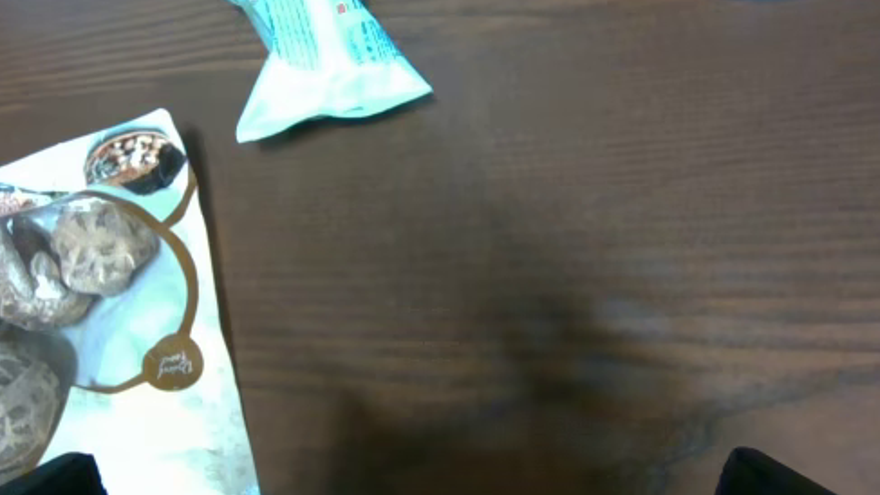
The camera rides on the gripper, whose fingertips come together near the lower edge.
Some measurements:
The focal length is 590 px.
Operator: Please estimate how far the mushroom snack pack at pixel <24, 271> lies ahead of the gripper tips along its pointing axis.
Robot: about 13 centimeters
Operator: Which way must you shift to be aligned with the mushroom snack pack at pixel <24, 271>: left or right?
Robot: left
